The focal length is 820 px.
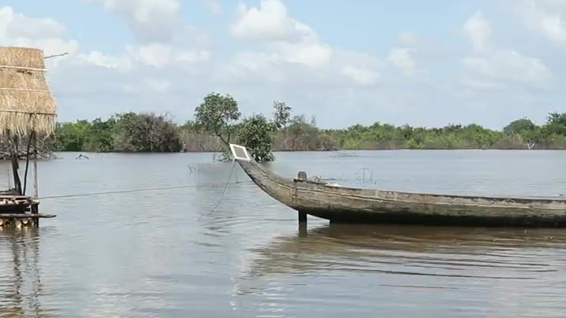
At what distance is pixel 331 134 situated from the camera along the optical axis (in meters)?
71.2

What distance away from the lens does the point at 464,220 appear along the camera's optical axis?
11515 millimetres

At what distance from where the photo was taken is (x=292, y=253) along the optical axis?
10.1 m

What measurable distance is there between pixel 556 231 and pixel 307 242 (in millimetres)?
3505

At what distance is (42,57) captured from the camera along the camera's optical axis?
12.8m

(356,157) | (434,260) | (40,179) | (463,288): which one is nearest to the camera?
(463,288)

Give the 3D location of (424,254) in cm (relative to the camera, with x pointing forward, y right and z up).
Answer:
(942, 164, -111)

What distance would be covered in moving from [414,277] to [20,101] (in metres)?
7.11

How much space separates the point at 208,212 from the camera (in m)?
16.3

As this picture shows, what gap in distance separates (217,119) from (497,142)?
3940cm

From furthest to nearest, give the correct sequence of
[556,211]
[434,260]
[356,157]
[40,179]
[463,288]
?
[356,157] > [40,179] > [556,211] > [434,260] > [463,288]

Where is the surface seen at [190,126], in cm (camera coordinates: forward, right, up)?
(6743, -749, 265)

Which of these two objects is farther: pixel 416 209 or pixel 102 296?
pixel 416 209

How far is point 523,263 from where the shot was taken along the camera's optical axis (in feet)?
28.2

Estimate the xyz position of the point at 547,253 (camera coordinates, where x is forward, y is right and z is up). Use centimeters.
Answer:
(936, 308, -110)

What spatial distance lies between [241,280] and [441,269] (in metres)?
2.03

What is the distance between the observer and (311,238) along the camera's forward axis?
37.4 ft

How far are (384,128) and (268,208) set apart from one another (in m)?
60.9

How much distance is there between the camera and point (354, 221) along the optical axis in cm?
1236

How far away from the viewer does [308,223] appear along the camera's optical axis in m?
13.6

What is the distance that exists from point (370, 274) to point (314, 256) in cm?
156

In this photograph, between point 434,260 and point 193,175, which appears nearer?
point 434,260

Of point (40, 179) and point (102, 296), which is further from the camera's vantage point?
point (40, 179)
